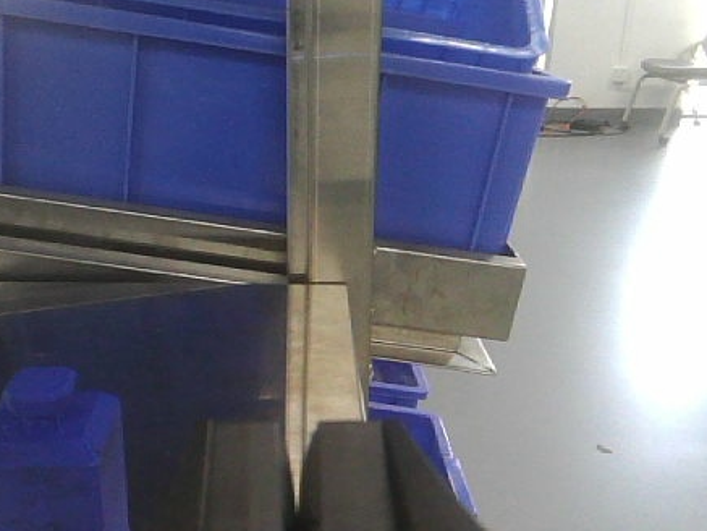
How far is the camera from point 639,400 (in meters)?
1.794

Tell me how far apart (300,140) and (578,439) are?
1.276 metres

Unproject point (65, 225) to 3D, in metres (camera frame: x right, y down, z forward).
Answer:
(-0.223, -0.031, 0.611)

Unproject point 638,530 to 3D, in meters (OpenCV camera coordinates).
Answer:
(0.477, 0.446, 1.406)

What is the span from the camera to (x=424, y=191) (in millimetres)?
639

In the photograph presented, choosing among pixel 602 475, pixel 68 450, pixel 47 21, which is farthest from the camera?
pixel 602 475

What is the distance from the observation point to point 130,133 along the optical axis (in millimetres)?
613

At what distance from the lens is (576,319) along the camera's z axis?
7.100ft

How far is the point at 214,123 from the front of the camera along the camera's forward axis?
2.013 feet

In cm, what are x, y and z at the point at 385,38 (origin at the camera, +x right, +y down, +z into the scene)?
(2.3, -16.6, 58.7)

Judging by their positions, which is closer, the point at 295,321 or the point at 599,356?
the point at 295,321

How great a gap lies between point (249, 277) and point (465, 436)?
3.746 feet

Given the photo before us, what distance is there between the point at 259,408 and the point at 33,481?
0.598 feet

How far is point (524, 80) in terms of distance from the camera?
0.600 metres

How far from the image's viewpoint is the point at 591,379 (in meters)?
1.873

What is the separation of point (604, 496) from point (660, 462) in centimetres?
17.2

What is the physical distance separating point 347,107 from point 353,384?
192 mm

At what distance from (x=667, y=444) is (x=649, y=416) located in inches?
3.74

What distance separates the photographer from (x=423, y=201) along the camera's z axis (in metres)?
0.641

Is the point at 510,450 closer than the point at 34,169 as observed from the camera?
No

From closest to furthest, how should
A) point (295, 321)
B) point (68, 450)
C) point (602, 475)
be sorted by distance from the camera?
point (68, 450) → point (295, 321) → point (602, 475)

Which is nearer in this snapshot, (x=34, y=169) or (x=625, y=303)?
(x=34, y=169)

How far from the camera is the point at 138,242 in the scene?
61.6 centimetres
